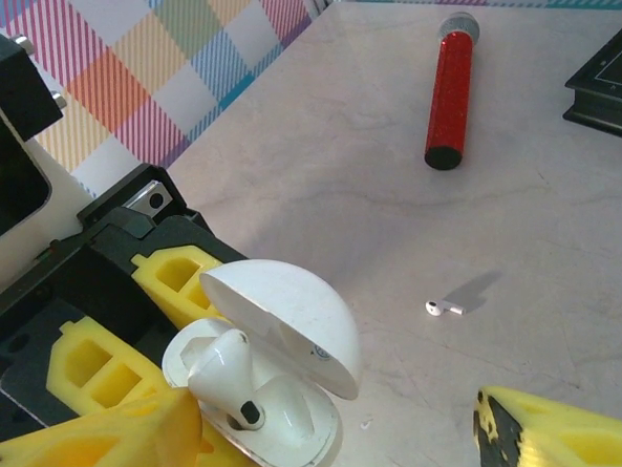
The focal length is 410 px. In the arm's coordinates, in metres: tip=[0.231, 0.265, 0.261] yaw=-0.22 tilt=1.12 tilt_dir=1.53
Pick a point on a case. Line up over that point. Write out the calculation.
Case: pixel (267, 404)
Where the gripper would land: (337, 408)
Offset right in the image ≈ -0.013 m
Offset up in the image ≈ 0.000 m
Image right, in the arm's axes = (cos(yaw), sin(yaw)) = (cos(-0.22), sin(-0.22)) = (0.976, -0.218)
Image up, in the arm's axes = (-sin(yaw), cos(yaw)) = (0.218, 0.976)
Move = offset right × image right + offset up × image up = -0.013 × (0.976, -0.218) + 0.000 × (0.218, 0.976) = (-0.013, 0.003) m
Target = tip + move = (0.231, 0.265) + (-0.013, 0.003) = (0.218, 0.268) m
Length of the move = √((-0.013)² + 0.003²) = 0.013 m
Already lined up (within 0.02 m)? 0.013 < 0.02, so yes
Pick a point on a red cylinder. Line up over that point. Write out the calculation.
Red cylinder: pixel (451, 94)
Where the gripper would land: (337, 408)
Offset right in the image ≈ 0.065 m
Offset up in the image ≈ 0.382 m
Image right, in the arm's axes = (cos(yaw), sin(yaw)) = (cos(-0.22), sin(-0.22)) = (0.976, -0.218)
Image up, in the arm's axes = (-sin(yaw), cos(yaw)) = (0.218, 0.976)
Move = offset right × image right + offset up × image up = 0.065 × (0.976, -0.218) + 0.382 × (0.218, 0.976) = (0.147, 0.359) m
Target = tip + move = (0.231, 0.265) + (0.147, 0.359) = (0.378, 0.624) m
Length of the move = √(0.147² + 0.359²) = 0.388 m
Already lined up (within 0.02 m)? 0.388 ≥ 0.02, so no
